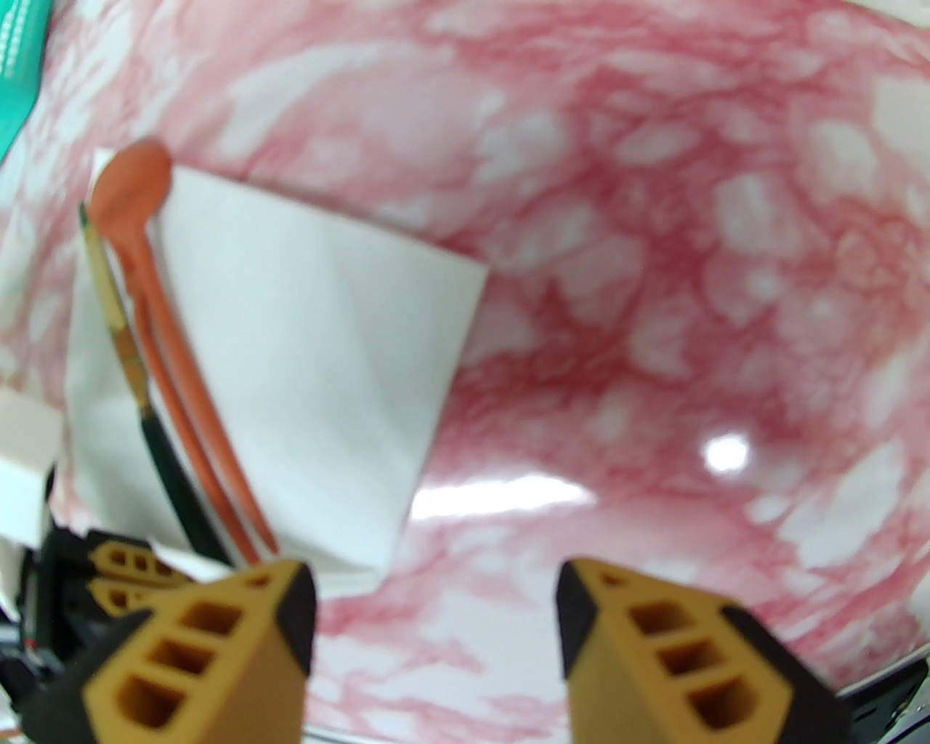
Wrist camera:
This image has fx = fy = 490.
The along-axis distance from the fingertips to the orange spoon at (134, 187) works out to 10.3 cm.
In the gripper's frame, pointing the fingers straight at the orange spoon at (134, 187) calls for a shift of 11.7 cm left and 7.2 cm up.
